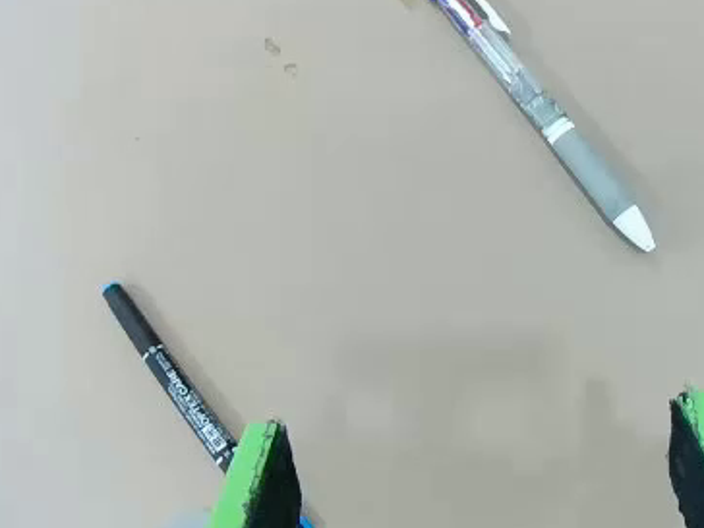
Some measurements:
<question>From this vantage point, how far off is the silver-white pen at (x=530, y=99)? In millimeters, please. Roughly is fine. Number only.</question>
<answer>240</answer>
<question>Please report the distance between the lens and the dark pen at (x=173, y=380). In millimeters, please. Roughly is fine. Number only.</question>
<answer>272</answer>
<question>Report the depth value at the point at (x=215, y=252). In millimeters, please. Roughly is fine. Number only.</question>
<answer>279</answer>
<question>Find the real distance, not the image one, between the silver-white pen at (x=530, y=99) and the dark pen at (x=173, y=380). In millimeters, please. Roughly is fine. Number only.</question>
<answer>174</answer>
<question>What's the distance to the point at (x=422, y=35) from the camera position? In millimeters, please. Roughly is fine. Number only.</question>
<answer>259</answer>
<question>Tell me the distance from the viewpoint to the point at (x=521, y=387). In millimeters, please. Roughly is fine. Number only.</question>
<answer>240</answer>
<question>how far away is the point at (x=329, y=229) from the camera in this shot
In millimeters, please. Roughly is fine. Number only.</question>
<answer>265</answer>
